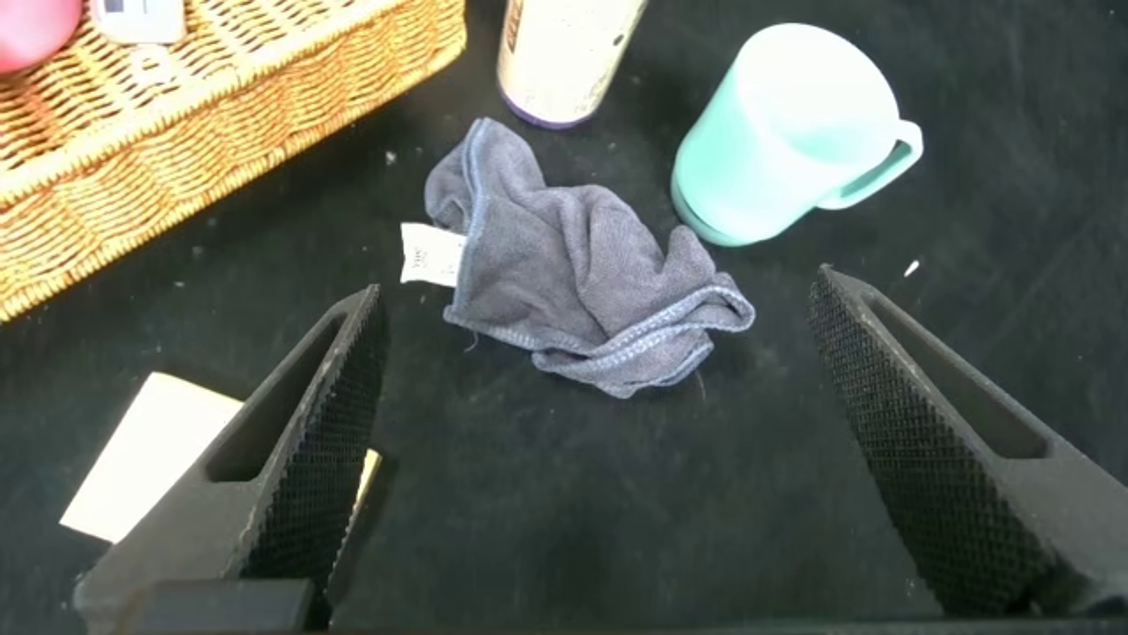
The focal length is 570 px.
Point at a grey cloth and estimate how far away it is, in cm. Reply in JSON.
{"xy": [573, 291], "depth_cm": 25.4}
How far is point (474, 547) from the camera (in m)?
0.244
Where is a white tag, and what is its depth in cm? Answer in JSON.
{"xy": [432, 246], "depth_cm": 24.1}
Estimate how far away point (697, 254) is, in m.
0.247
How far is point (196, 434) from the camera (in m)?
0.221
